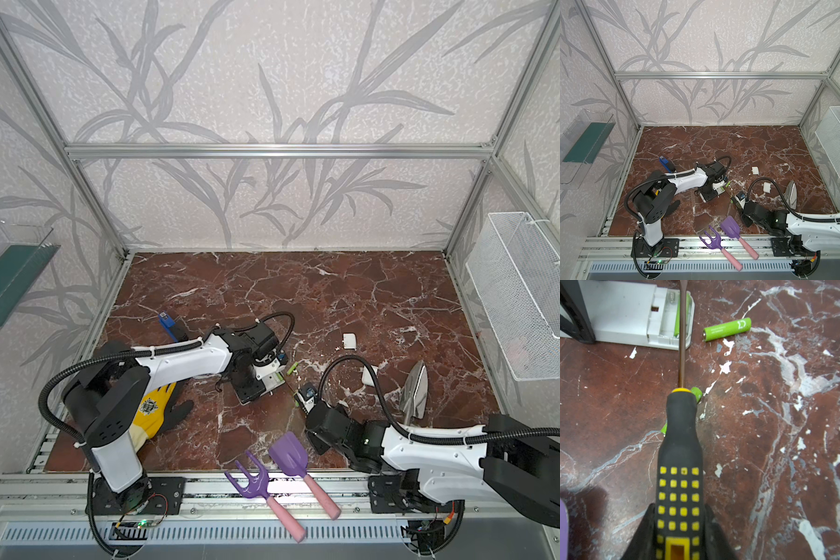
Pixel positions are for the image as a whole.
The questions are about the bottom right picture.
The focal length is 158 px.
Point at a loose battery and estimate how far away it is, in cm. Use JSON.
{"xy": [726, 329], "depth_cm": 14.0}
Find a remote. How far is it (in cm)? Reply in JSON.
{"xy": [623, 311], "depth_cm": 13.3}
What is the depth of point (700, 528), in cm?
6.5
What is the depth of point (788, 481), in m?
0.12
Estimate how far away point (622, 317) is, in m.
0.13
